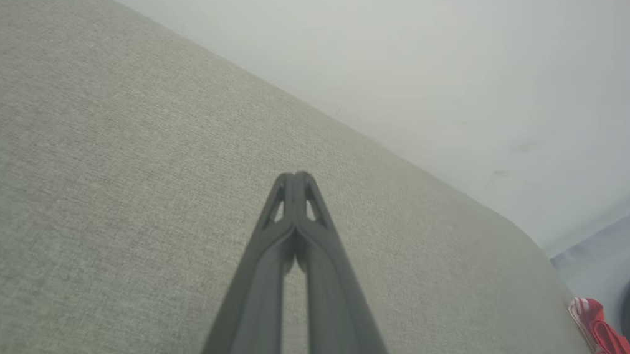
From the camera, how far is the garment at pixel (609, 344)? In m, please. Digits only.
0.411
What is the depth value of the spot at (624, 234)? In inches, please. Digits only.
35.8
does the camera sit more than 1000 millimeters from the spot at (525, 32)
no
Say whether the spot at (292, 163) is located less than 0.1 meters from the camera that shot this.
no
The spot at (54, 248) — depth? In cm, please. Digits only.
15.0
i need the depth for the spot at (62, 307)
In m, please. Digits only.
0.139
